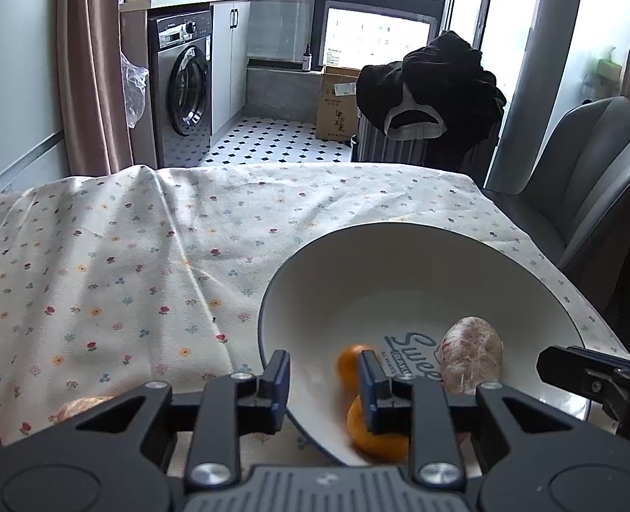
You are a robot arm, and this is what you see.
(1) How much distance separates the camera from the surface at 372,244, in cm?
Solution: Around 28.4 cm.
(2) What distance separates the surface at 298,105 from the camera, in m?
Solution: Around 2.592 m.
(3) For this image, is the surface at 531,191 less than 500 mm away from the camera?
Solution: Nope.
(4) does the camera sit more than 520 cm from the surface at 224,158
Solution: Nope.
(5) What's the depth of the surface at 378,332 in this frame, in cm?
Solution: Around 25.2 cm.
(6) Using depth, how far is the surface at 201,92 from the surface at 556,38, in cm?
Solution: Around 160.1 cm.
